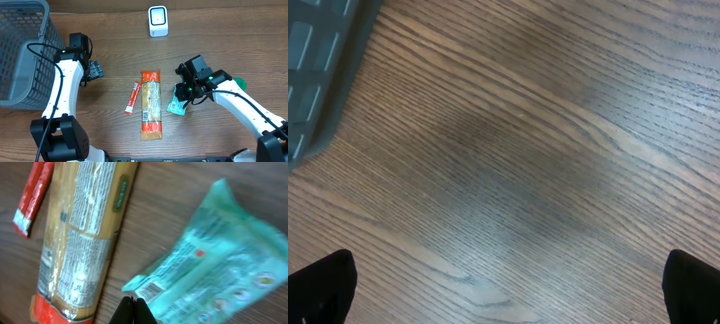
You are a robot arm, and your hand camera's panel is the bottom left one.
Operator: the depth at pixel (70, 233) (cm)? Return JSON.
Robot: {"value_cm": 17.3}
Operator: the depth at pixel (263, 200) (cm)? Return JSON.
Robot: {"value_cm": 13.9}
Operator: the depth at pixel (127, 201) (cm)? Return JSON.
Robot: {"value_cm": 18.0}
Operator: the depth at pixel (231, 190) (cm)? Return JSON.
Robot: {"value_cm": 14.6}
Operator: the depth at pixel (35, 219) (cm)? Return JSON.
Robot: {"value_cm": 23.5}
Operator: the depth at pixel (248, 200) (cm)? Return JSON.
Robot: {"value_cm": 14.3}
